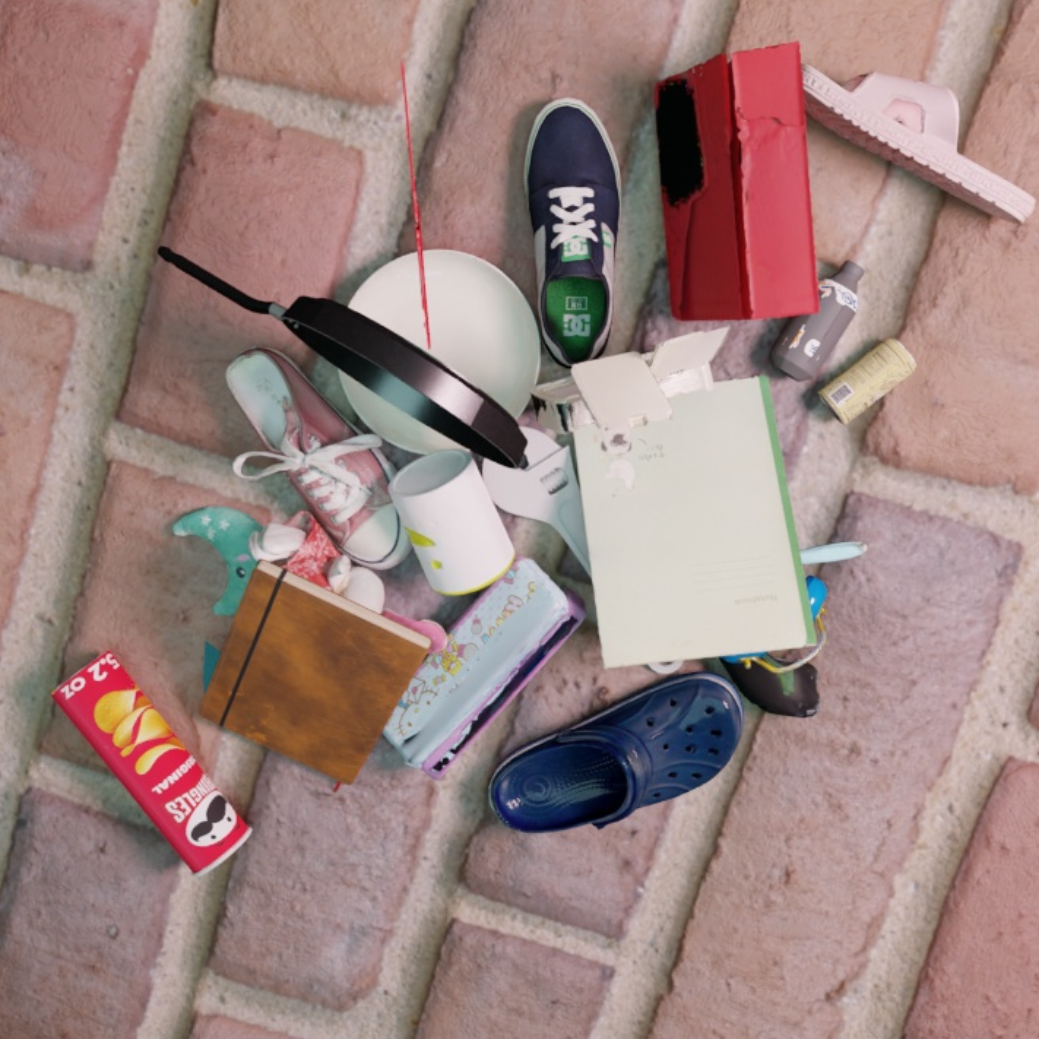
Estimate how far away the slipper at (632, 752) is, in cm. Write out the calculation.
Edge pixels: (495, 813), (743, 704)
Actual span across the line of sight ~ 24.8 cm
Apparent span = sqrt((743 - 495)**2 + (813 - 704)**2) = 271 px
Focal length ~ 1340 px
Distance from the camera = focal length * actual span / apparent span = 1340 * 24.8 / 271 = 122.6 cm
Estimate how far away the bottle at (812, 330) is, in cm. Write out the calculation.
Edge pixels: (854, 261), (786, 376)
Actual span across the line of sight ~ 11.8 cm
Apparent span = sqrt((854 - 786)**2 + (376 - 261)**2) = 134 px
Distance from the camera = focal length * actual span / apparent span = 1340 * 11.8 / 134 = 118.0 cm
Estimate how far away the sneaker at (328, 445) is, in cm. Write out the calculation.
Edge pixels: (227, 385), (410, 548)
Actual span across the line of sight ~ 22.0 cm
Apparent span = sqrt((410 - 227)**2 + (548 - 385)**2) = 245 px
Distance from the camera = focal length * actual span / apparent span = 1340 * 22.0 / 245 = 120.3 cm
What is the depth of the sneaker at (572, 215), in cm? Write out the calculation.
Edge pixels: (564, 97), (588, 361)
Actual span across the line of sight ~ 23.0 cm
Apparent span = sqrt((588 - 564)**2 + (361 - 97)**2) = 265 px
Distance from the camera = focal length * actual span / apparent span = 1340 * 23.0 / 265 = 116.3 cm
